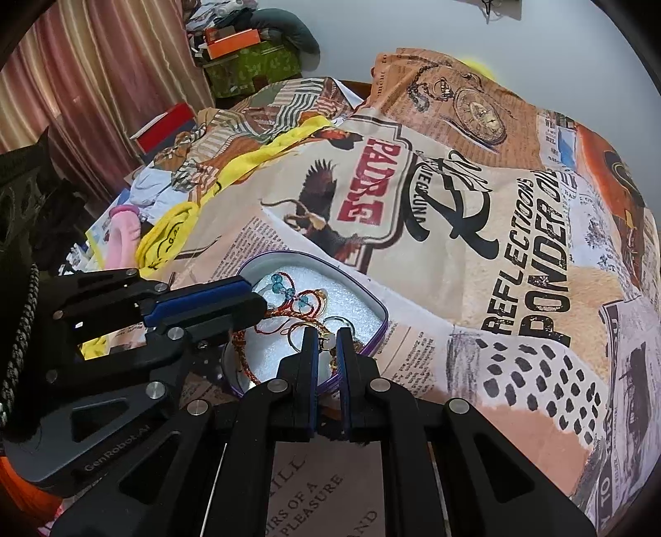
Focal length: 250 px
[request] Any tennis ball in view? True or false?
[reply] false
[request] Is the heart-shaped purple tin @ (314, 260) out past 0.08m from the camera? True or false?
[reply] true
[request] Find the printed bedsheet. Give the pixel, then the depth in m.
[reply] (326, 488), 0.09m
